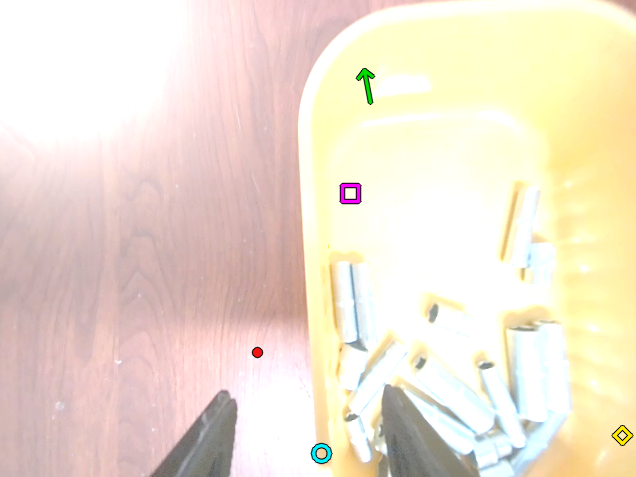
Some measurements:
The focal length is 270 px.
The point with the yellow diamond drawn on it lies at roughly fifteen centimetres from the camera.
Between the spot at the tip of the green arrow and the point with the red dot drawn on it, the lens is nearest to the spot at the tip of the green arrow.
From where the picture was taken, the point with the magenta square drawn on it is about eighteen centimetres away.
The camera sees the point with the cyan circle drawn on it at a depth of eleven centimetres.
